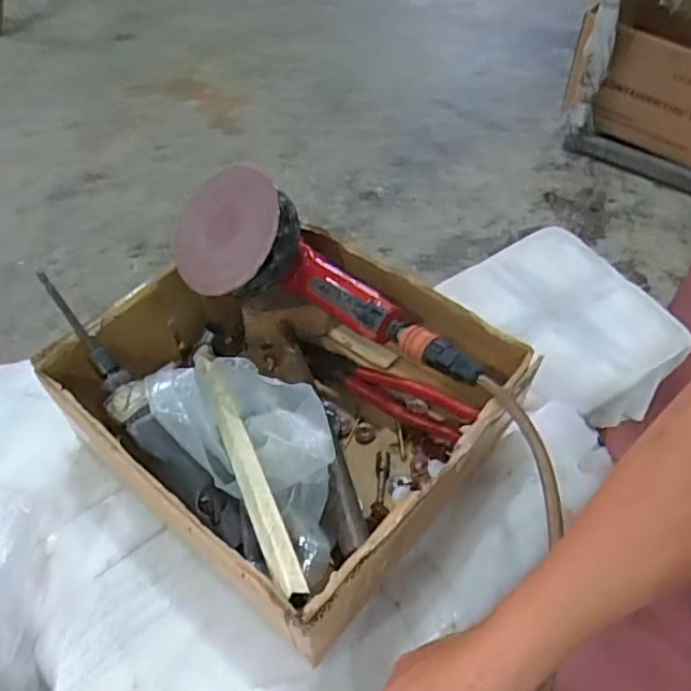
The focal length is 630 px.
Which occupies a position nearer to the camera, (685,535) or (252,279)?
(685,535)

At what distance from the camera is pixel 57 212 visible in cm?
198.1

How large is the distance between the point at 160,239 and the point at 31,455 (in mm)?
1307

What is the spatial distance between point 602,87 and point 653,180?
0.31 meters

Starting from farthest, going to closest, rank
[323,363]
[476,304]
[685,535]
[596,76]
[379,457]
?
[596,76] > [476,304] > [323,363] > [379,457] > [685,535]

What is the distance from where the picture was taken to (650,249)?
173.8cm

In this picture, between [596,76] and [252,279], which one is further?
[596,76]

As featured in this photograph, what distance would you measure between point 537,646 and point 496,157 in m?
1.77

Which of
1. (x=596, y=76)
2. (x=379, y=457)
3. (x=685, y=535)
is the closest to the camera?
(x=685, y=535)

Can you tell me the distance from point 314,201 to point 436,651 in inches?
64.02

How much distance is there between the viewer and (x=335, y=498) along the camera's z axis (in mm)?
498

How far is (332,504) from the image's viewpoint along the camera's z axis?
498 millimetres

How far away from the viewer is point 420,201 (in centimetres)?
187.6

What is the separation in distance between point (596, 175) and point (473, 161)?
0.36 m

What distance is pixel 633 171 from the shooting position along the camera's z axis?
185.0 cm

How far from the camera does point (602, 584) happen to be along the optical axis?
363 mm

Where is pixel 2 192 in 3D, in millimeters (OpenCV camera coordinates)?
(-1018, -454, 1877)

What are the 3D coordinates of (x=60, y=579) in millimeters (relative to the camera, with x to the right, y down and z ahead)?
(-235, 193, 521)

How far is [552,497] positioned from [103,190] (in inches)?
75.05

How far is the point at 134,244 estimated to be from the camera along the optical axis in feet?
5.85

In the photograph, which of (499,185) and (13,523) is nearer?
(13,523)

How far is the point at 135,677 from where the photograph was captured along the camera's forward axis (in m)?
0.47

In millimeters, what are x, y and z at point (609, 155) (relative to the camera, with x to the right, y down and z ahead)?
(784, -565, 1874)
